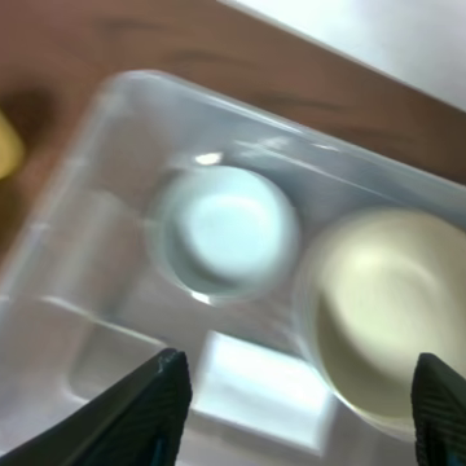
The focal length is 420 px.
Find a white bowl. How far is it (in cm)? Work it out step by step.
Position in the image: (223, 225)
Edges: (149, 231), (297, 231)
Span in the image = 297 − 149 = 148 px
Actual span ≈ 14.6 cm
Distance from the camera = focal length × actual span / span in the image = 420 × 14.6 / 148 = 41.4 cm
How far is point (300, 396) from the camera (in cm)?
39.0
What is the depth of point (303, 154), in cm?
34.6
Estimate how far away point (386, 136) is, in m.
0.474
